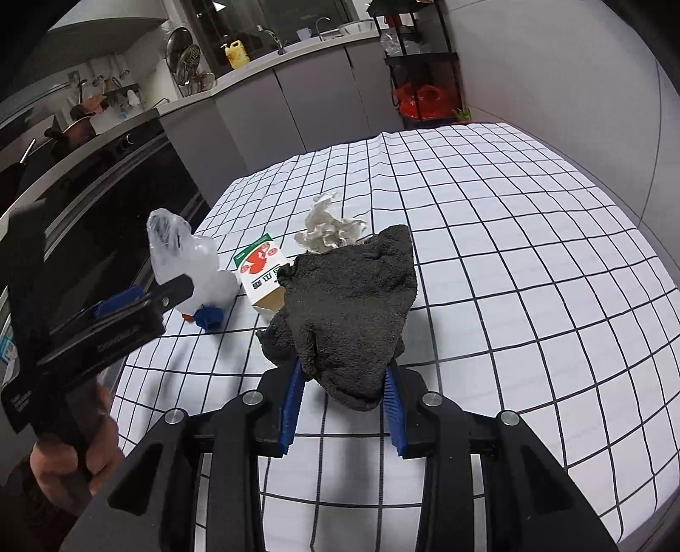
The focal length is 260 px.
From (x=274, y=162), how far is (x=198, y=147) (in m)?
0.492

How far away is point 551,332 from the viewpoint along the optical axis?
0.472 ft

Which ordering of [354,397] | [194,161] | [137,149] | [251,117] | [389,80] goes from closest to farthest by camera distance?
1. [354,397]
2. [137,149]
3. [194,161]
4. [389,80]
5. [251,117]

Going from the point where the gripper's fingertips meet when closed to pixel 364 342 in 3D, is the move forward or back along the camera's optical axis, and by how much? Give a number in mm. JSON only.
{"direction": "back", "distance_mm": 20}

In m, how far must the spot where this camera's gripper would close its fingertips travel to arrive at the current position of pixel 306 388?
0.067

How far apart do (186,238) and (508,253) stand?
0.291 m

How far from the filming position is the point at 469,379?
0.485 ft

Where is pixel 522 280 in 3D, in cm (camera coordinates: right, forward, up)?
(15.1, 17.9, 0.7)

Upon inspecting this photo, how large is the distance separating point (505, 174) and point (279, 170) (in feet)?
1.439

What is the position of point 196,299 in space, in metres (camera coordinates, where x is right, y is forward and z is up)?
(-0.131, 0.213, -0.008)

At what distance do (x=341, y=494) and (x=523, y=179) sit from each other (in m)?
0.394

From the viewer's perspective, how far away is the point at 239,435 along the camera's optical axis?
60mm

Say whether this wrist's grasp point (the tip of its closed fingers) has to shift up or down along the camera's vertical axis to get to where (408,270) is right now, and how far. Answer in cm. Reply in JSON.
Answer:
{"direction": "up", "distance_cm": 4.7}

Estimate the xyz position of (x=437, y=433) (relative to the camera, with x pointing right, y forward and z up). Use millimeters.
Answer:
(27, 62, -40)

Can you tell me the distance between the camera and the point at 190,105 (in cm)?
79.9

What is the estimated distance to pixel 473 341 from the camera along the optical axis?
164 mm

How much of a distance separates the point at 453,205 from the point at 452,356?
18.4 cm

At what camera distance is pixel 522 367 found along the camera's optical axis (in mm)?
138

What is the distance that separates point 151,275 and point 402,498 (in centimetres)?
78.5

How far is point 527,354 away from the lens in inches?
5.59

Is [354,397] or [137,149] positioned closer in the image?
[354,397]

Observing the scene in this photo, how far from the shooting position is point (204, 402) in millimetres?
194

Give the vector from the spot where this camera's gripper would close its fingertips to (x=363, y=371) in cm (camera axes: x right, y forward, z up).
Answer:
(0.8, -2.1, 0.2)

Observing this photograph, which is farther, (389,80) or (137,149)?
(389,80)

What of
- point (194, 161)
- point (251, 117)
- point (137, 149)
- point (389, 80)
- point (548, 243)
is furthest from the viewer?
point (251, 117)

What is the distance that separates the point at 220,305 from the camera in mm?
249

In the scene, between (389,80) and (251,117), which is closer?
(389,80)
